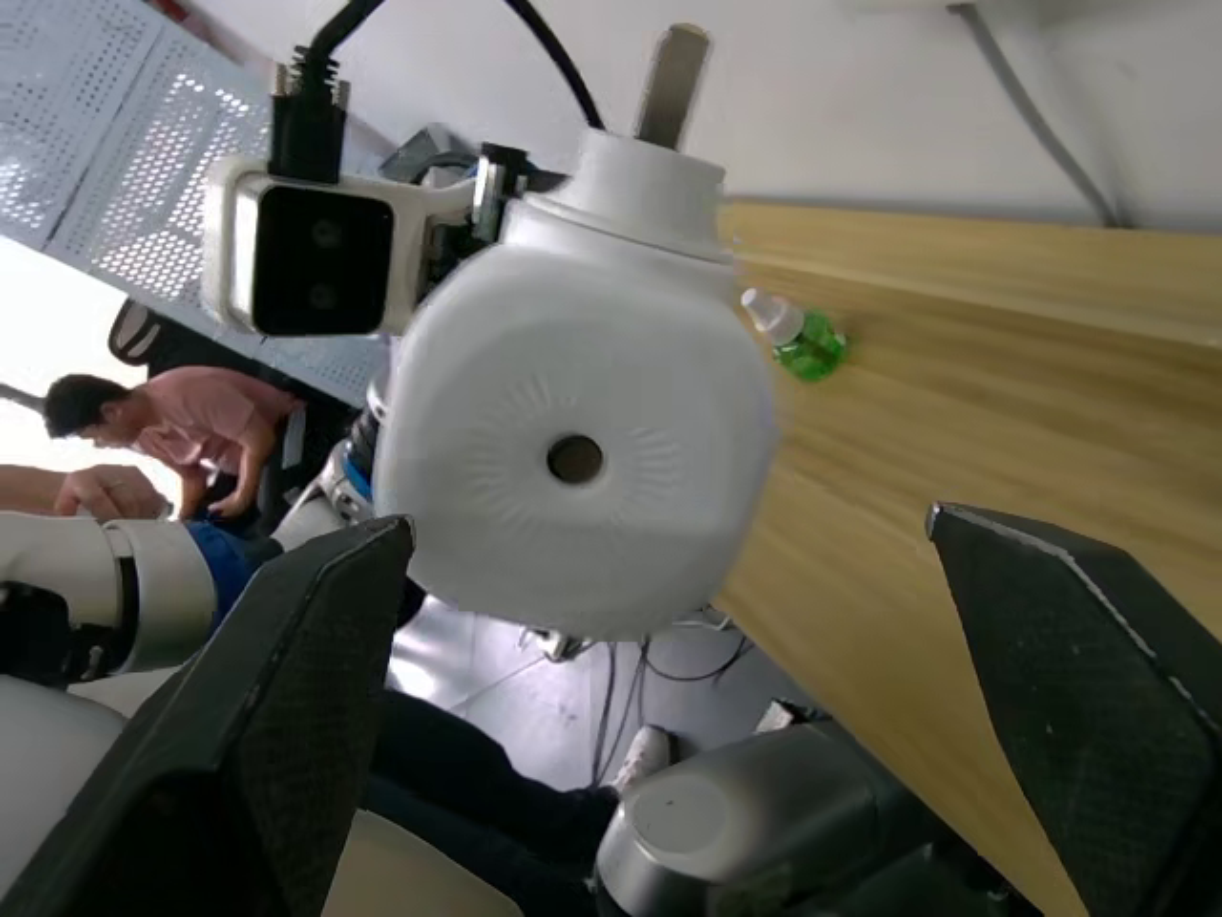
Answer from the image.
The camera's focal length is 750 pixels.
Question: width of the bottle located at (808, 344)?
Answer: 1.3 inches

Question: camera to the bottle located at (808, 344) distance pls
Answer: 19.2 inches

Question: Before I go further, how long is the bottle located at (808, 344)?
Answer: 3.0 inches

